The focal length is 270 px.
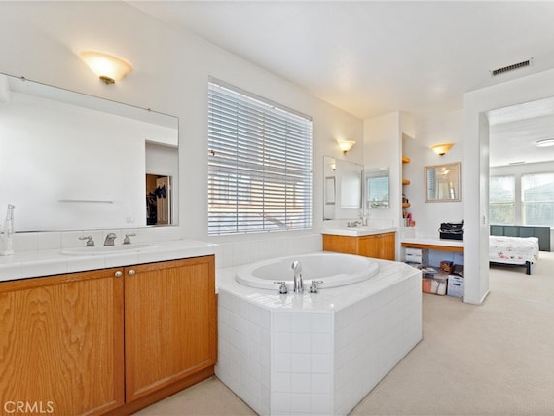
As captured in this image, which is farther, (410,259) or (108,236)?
(410,259)

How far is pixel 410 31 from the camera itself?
2.15 meters

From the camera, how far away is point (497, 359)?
1.99 m

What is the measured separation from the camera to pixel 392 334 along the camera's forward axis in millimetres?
1894

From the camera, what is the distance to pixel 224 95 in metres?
2.55

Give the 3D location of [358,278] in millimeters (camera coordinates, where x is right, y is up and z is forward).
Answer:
(619, -527, 1984)

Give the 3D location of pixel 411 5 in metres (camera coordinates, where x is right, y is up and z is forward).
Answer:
(0.96, 1.44, 1.87)

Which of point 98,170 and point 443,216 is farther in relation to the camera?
point 443,216

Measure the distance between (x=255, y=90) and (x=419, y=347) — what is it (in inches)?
111

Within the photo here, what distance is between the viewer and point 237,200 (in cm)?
264

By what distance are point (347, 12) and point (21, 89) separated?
2179mm

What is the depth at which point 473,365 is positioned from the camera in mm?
1906

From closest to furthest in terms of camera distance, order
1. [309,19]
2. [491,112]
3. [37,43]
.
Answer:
1. [37,43]
2. [309,19]
3. [491,112]

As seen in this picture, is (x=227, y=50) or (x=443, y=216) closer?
(x=227, y=50)

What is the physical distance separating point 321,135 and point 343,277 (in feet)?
7.17

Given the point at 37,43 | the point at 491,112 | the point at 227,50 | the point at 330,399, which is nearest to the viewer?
the point at 330,399

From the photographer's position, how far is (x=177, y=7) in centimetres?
200

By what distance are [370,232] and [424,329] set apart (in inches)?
49.8

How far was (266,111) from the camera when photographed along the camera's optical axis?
2.91 m

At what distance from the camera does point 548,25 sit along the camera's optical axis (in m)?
2.03

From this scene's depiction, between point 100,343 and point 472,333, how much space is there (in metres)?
2.93

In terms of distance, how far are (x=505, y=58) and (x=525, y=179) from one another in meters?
6.70

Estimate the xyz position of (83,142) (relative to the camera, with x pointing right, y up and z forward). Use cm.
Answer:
(-127, 43, 181)
